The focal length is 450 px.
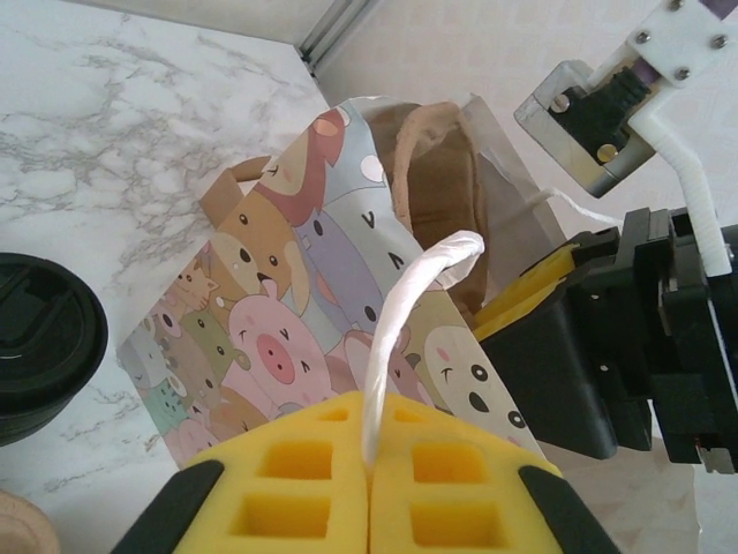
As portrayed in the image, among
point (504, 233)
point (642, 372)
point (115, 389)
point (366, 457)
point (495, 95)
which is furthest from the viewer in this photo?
point (495, 95)

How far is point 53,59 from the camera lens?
38.0cm

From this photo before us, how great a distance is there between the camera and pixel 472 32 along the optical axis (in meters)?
0.59

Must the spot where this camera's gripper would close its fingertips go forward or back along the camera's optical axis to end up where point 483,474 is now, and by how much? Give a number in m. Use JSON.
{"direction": "back", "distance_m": 0.031}

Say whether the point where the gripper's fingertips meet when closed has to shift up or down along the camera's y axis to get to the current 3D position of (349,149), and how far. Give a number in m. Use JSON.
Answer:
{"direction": "up", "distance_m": 0.068}

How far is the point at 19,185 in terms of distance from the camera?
31.8 centimetres

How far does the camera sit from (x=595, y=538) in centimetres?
5.0

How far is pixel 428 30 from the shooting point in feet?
2.03

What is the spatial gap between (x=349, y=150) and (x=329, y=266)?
39 millimetres

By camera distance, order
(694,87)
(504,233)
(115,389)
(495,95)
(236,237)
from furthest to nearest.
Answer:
(495,95) > (694,87) > (115,389) > (504,233) > (236,237)

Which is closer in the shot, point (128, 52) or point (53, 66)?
point (53, 66)

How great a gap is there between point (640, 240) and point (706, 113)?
1.471 feet

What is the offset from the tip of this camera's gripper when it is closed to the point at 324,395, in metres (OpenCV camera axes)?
(-0.018, 0.018, 0.085)

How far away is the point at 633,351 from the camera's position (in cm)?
13.7

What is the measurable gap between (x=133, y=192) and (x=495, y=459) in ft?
1.28

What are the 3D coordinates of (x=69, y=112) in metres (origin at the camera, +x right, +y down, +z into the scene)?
(-0.246, -0.134, 0.369)

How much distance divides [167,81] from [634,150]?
461 mm

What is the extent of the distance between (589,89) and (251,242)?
5.00 inches

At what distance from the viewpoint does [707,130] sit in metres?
0.47

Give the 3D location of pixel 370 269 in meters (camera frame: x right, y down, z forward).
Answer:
(0.001, -0.002, 0.143)

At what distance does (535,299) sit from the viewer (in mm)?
161

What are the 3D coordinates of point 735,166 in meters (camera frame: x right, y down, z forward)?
(0.387, -0.114, 0.470)

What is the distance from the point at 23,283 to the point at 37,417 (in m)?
0.07

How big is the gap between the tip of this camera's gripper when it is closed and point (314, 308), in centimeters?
7.6

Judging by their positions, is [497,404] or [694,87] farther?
[694,87]

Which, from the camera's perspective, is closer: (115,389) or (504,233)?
(504,233)

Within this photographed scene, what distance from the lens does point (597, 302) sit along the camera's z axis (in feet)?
0.45
